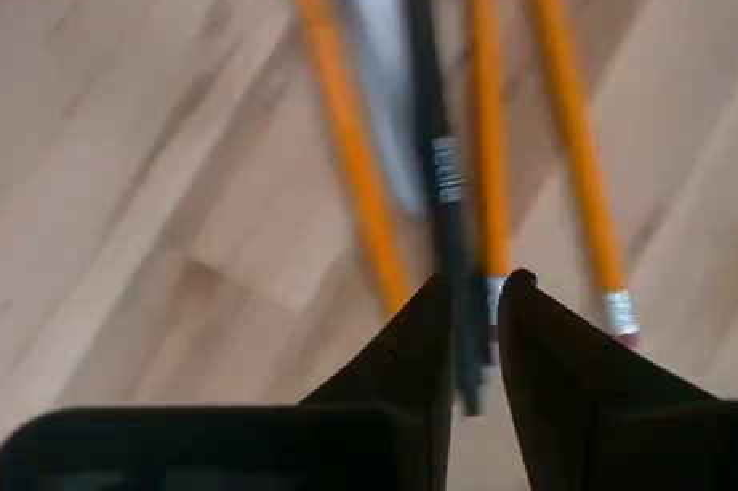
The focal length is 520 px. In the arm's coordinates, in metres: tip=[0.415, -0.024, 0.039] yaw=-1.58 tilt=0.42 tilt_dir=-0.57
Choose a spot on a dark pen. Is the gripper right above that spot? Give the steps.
Dark pen: pixel (442, 155)
Going straight down, the gripper lands at: (434, 270)
Error right in the image ≈ 0.001 m
Error up in the image ≈ 0.033 m
Image right, in the arm's axes = (cos(yaw), sin(yaw)) = (cos(-1.58), sin(-1.58)) = (-0.009, -1.000)
Image up, in the arm's axes = (-sin(yaw), cos(yaw)) = (1.000, -0.009)
Move = error right × image right + error up × image up = 0.001 × (-0.009, -1.000) + 0.033 × (1.000, -0.009) = (0.033, -0.001) m
New position = tip + move = (0.415, -0.024) + (0.033, -0.001) = (0.448, -0.025) m
Length of the move = √(0.033² + (-0.001)²) = 0.033 m
Lined up (within 0.02 m)? 0.033 ≥ 0.02, so no
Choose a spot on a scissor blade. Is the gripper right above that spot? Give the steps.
Scissor blade: pixel (367, 11)
Going straight down, the gripper lands at: (434, 270)
Error right in the image ≈ -0.021 m
Error up in the image ≈ 0.072 m
Image right, in the arm's axes = (cos(yaw), sin(yaw)) = (cos(-1.58), sin(-1.58)) = (-0.009, -1.000)
Image up, in the arm's axes = (-sin(yaw), cos(yaw)) = (1.000, -0.009)
Move = error right × image right + error up × image up = -0.021 × (-0.009, -1.000) + 0.072 × (1.000, -0.009) = (0.072, 0.020) m
New position = tip + move = (0.415, -0.024) + (0.072, 0.020) = (0.487, -0.004) m
Length of the move = √(0.072² + 0.020²) = 0.075 m
Lined up (within 0.02 m)? 0.075 ≥ 0.02, so no
